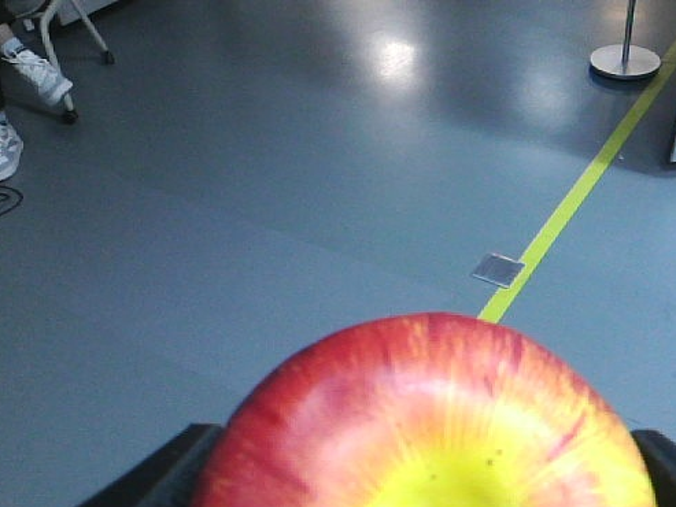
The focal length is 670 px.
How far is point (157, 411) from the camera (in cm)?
157.6
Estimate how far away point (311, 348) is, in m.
0.112
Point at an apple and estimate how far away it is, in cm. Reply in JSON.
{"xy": [424, 489], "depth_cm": 9.6}
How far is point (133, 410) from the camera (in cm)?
158.2
